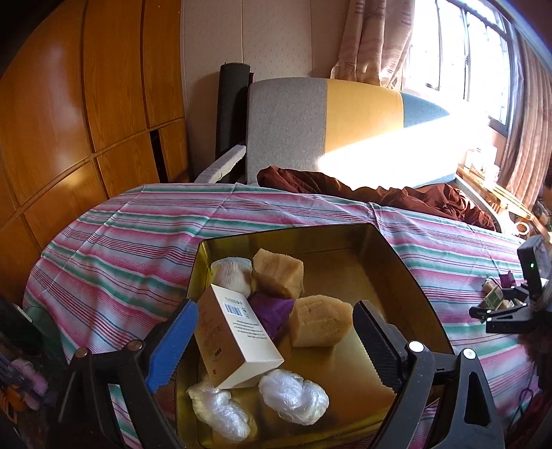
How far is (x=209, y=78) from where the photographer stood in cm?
96.5

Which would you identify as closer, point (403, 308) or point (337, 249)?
point (403, 308)

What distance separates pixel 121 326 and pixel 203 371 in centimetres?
15.2

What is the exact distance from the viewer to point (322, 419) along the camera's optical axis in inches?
6.08

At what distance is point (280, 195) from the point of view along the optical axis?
1.611ft

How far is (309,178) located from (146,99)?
3.046 feet

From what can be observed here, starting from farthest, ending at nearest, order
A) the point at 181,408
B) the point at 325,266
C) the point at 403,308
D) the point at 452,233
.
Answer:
the point at 452,233
the point at 325,266
the point at 403,308
the point at 181,408

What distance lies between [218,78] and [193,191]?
0.953 meters

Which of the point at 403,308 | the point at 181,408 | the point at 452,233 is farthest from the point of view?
the point at 452,233

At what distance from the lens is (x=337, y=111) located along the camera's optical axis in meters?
0.802

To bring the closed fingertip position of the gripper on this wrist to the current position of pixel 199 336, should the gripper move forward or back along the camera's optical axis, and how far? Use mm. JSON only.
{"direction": "forward", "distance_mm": 58}

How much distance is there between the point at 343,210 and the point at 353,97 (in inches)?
27.82

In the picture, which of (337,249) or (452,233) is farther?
(452,233)

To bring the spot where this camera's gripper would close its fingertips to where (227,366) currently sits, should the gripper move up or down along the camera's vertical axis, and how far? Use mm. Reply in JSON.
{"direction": "down", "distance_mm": 68}

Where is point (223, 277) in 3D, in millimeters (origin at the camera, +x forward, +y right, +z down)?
(255, -63, 44)

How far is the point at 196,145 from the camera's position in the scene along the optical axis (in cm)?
124.5

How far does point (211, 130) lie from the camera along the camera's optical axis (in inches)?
46.29

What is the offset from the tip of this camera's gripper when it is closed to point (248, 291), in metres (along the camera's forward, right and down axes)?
(0.129, -0.032, 0.028)

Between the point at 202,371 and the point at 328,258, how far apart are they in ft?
0.810

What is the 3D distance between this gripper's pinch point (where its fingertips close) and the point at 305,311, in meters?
0.073

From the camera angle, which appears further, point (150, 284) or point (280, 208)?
point (280, 208)

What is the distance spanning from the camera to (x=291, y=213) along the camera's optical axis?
0.438 meters

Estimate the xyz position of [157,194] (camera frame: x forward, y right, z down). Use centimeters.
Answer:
(54.8, -34.4, -13.8)

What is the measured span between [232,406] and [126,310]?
0.730 ft

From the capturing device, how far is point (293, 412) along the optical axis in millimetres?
135

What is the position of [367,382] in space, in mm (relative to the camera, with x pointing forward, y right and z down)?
(181, 103, 157)

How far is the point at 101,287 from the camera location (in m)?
0.273
